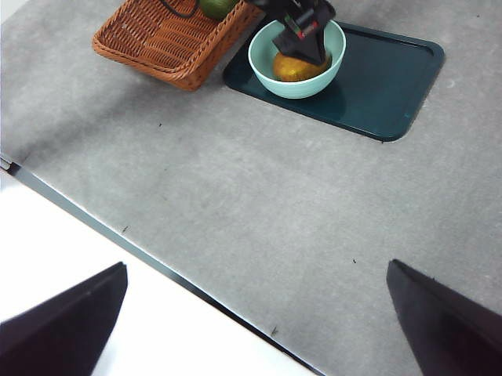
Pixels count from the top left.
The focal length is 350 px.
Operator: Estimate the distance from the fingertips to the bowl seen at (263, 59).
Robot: roughly 39.4 centimetres
